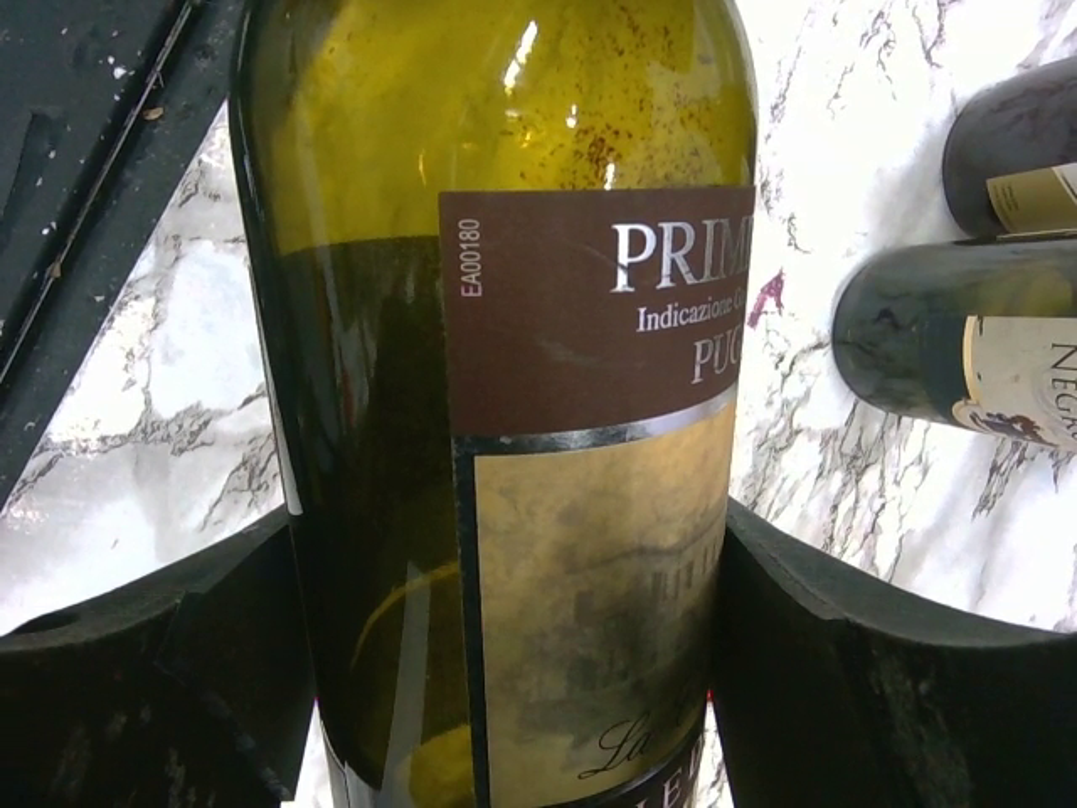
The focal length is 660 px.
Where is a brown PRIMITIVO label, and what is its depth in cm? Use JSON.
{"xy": [596, 302], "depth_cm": 7.1}
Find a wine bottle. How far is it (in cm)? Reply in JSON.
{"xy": [1012, 143], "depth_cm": 26.2}
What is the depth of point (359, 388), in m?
0.077
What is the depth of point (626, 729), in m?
0.094
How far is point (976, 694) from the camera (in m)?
0.049
